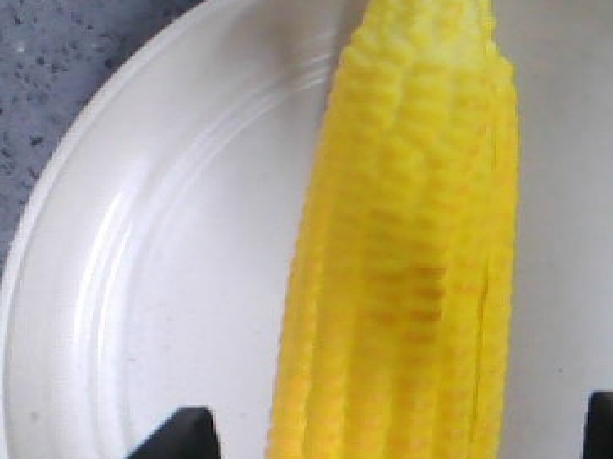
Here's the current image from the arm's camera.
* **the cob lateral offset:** Left 1 mm.
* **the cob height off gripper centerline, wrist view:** Up 5 mm.
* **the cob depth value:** 140 mm.
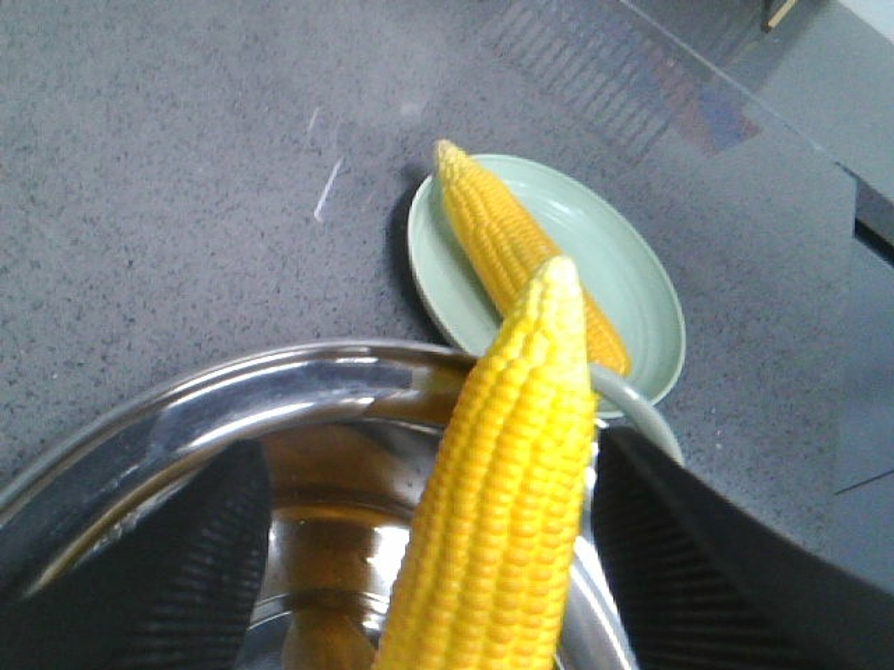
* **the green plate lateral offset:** Right 136 mm.
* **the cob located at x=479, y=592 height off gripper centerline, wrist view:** Down 59 mm.
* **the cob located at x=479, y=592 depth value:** 173 mm.
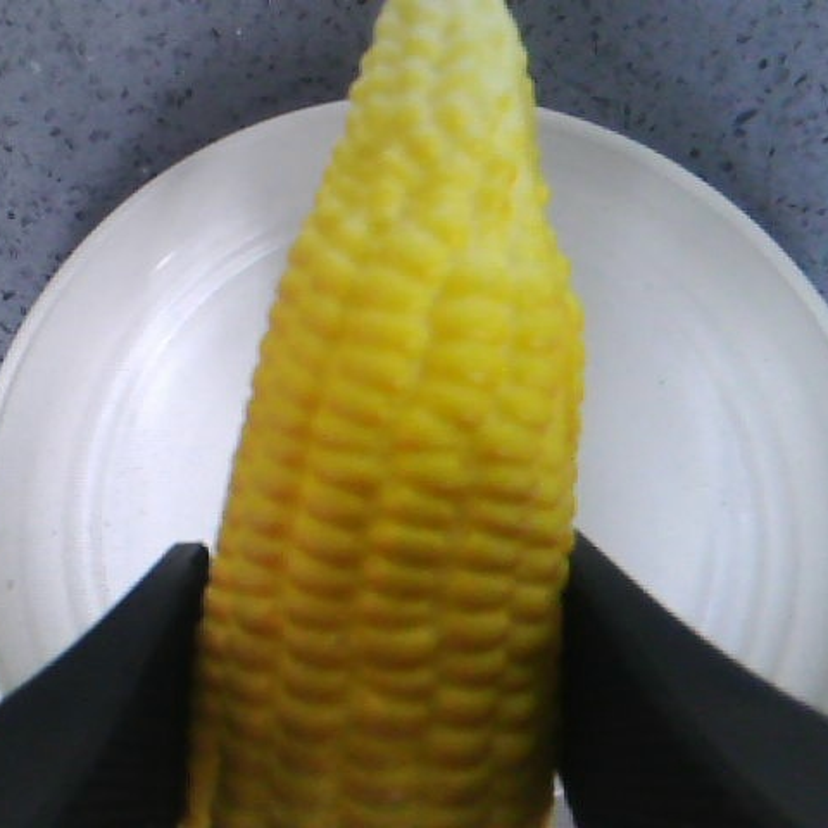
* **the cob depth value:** 88 mm.
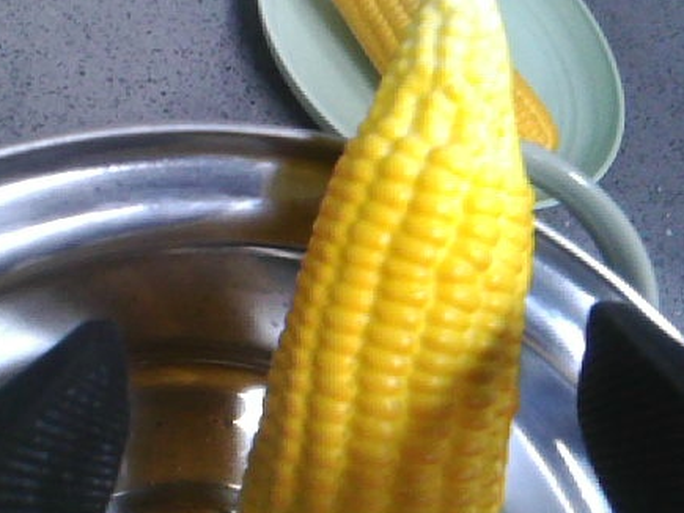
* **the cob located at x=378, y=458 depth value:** 122 mm.
